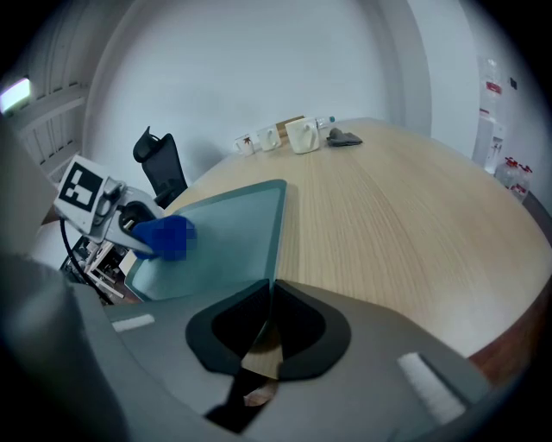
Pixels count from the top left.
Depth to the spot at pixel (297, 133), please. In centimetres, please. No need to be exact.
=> 30 centimetres
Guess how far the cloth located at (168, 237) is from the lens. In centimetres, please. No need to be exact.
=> 16 centimetres
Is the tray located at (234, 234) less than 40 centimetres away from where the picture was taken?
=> Yep
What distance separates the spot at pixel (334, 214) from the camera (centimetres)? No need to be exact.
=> 15 centimetres
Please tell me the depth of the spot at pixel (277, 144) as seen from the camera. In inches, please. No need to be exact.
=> 19 inches
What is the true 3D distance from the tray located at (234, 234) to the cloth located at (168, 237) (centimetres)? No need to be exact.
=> 10 centimetres
